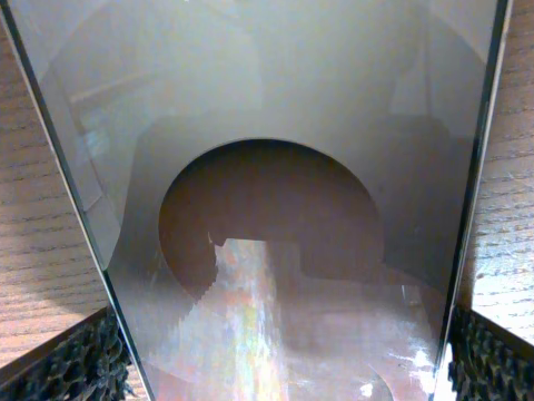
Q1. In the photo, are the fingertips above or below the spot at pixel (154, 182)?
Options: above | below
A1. below

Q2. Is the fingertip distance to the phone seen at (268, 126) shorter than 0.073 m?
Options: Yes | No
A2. Yes

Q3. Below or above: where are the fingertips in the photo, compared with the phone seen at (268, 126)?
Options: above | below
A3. below

